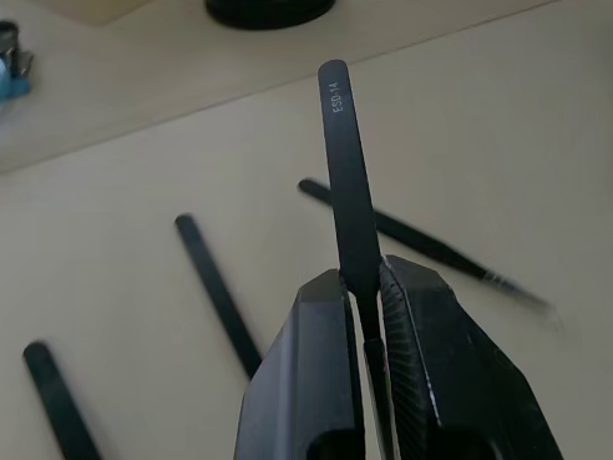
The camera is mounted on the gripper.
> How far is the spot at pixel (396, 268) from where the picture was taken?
About 90 mm.
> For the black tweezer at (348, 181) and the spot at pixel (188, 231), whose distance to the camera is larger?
The spot at pixel (188, 231) lies farther out.
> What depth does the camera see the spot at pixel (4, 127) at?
258 mm.
